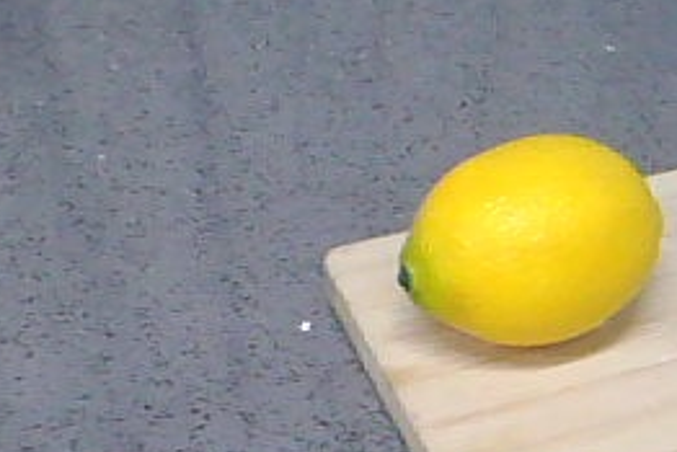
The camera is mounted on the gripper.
Determine the physical width of the lemon.
1. 24.7 centimeters
2. 16.4 centimeters
3. 7.2 centimeters
4. 10.9 centimeters
3

Guess how far the lemon is from the lens.
1. 139.0 centimeters
2. 90.6 centimeters
3. 38.5 centimeters
4. 59.0 centimeters
3

